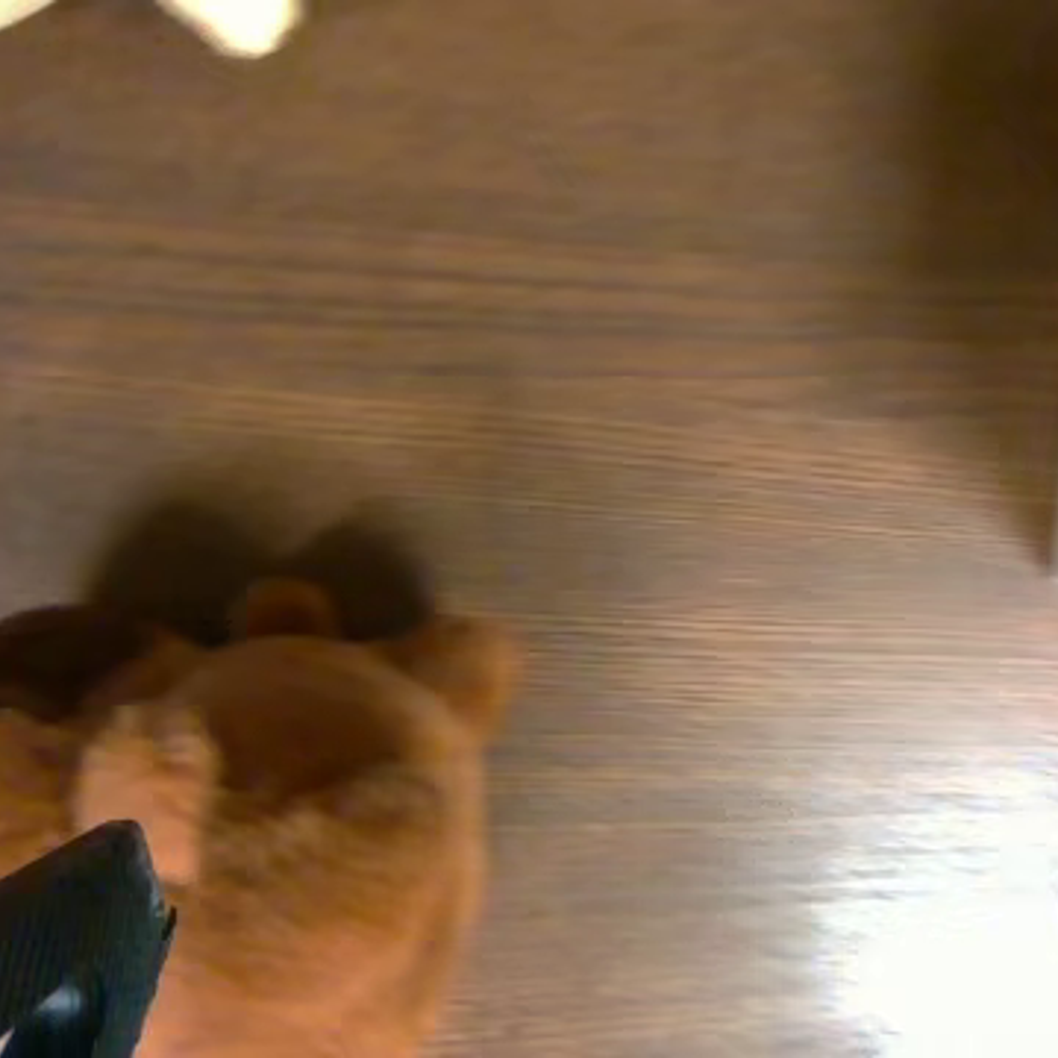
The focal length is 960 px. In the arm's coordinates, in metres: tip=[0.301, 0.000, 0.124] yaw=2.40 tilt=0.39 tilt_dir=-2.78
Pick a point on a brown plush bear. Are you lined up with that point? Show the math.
Brown plush bear: at (286, 747)
Where the gripper would land: (517, 607)
Gap right in the picture ≈ -0.043 m
Gap up in the picture ≈ -0.008 m
Picture right, in the arm's axes = (cos(yaw), sin(yaw)) = (cos(2.40), sin(2.40)) = (-0.737, 0.675)
Picture up, in the arm's axes = (-sin(yaw), cos(yaw)) = (-0.675, -0.737)
Move = gap right * picture right + gap up * picture up = -0.043 * (-0.737, 0.675) + (-0.008) * (-0.675, -0.737) = (0.037, -0.023) m
Target = tip + move = (0.301, 0.000) + (0.037, -0.023) = (0.338, -0.023) m
Distance to move = sqrt(0.037^2 + (-0.023)^2) = 0.044 m
Lined up (within 0.02 m)? 0.044 >= 0.02, so no
